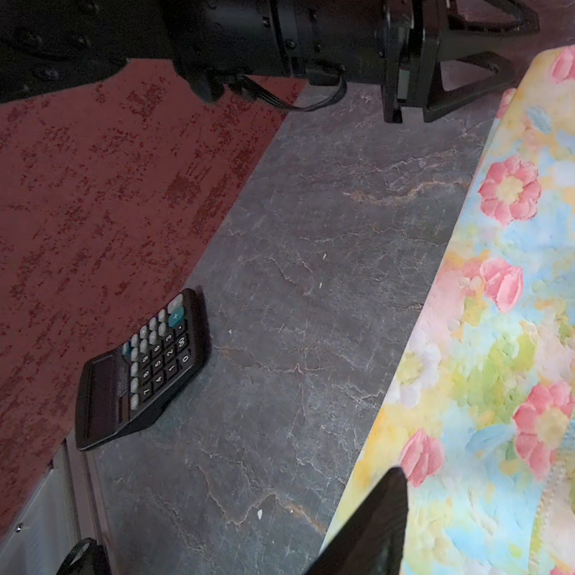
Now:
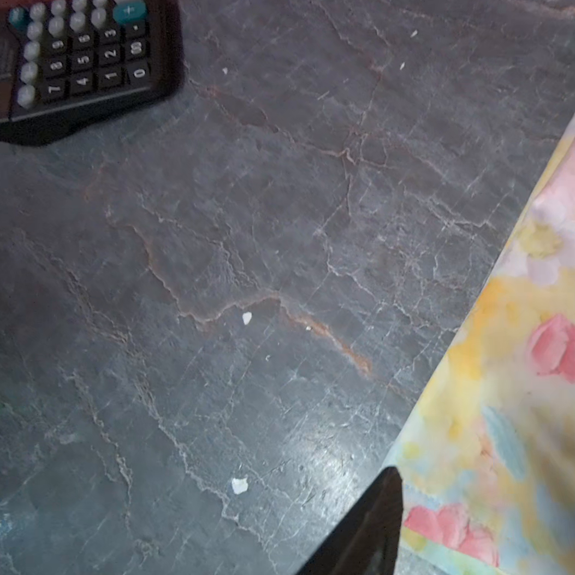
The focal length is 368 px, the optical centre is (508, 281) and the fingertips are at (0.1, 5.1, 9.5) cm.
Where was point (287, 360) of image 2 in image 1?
[283, 539]
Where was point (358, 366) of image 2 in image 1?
[321, 532]
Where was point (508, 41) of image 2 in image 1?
[377, 236]
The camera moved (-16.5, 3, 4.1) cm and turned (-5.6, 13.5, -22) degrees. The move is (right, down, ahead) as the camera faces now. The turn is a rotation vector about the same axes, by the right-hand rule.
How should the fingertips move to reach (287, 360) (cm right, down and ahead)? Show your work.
In image 1: (283, 539)
Lens distortion: small
With the camera's turn undone = (283, 539) rotated by (5.6, -13.5, 22) degrees = (65, 406)
Disparity in x = 65 - 287 = -222 px
Pixels from centre = 65 - 508 = -443 px
Depth = (focal length × move right - pixels from centre × move ahead) / disparity = (368 × (-16.5) - (-443) × 4.1) / (-222) = (-6072 - (-1816.3)) / (-222) = -4255.7 / (-222) = 19.2 cm
Right of the camera ≈ -11.6 cm
Down from the camera ≈ 3.8 cm
From the fingertips = (right, down, depth) - fingertips = (-11.6, 3.8, 19.2) - (0.1, 5.1, 9.5) = (-11.7, -1.3, 9.7) cm
Would closing now pinch that exact spot? no
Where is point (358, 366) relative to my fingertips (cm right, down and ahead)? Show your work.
In image 1: (321, 532)
Lens distortion: small
With the camera's turn undone = (321, 532) rotated by (5.6, -13.5, 22) degrees = (119, 410)
Disparity in x = 119 - 358 = -239 px
Pixels from centre = 119 - 508 = -389 px
Depth = (focal length × move right - pixels from centre × move ahead) / disparity = (368 × (-16.5) - (-389) × 4.1) / (-239) = (-6072 - (-1594.9)) / (-239) = -4477.1 / (-239) = 18.7 cm
Right of the camera ≈ -7.6 cm
Down from the camera ≈ 4.0 cm
From the fingertips = (right, down, depth) - fingertips = (-7.6, 4.0, 18.7) - (0.1, 5.1, 9.5) = (-7.7, -1.1, 9.2) cm
Would closing now pinch that exact spot? no
